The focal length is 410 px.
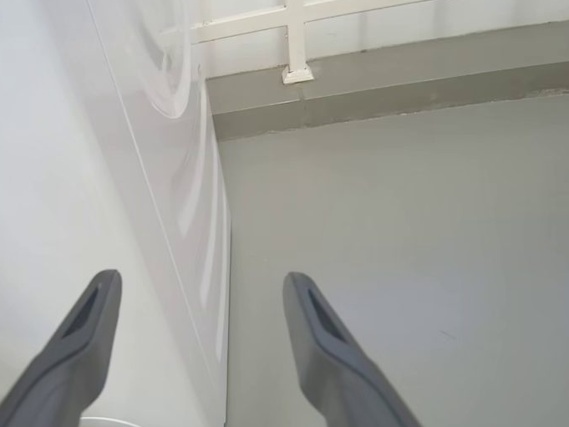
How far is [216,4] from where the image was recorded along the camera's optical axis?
2.427ft

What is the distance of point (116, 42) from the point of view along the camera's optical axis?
19.3 centimetres

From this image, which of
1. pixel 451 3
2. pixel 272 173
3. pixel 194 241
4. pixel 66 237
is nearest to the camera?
pixel 66 237

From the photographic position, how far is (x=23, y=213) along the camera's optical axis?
0.585 feet

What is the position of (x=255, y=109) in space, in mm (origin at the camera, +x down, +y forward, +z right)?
(-195, 783, -55)

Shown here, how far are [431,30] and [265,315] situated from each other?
27.38 inches

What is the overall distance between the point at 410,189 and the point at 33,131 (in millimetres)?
589

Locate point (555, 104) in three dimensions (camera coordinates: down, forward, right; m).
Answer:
(-0.187, 0.804, 0.453)

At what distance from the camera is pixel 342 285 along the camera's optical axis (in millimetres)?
540

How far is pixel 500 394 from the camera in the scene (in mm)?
428

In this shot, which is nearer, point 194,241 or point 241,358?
point 194,241

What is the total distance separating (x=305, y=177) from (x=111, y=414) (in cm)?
49.4

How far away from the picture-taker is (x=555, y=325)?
1.578ft

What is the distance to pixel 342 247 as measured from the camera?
1.934ft

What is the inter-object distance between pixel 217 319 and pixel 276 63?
24.62 inches

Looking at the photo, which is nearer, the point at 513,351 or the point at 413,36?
the point at 513,351

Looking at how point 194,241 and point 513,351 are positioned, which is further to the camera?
point 513,351

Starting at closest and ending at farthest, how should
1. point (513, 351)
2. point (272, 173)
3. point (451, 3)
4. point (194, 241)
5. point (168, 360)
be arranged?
point (168, 360) → point (194, 241) → point (513, 351) → point (272, 173) → point (451, 3)

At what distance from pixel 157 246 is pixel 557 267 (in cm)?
49.0

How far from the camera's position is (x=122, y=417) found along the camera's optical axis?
1.005ft

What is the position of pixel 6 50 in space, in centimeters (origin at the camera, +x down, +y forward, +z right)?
(-6.0, 13.1, -10.0)

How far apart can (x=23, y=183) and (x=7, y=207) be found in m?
0.020

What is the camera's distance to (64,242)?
0.625 ft
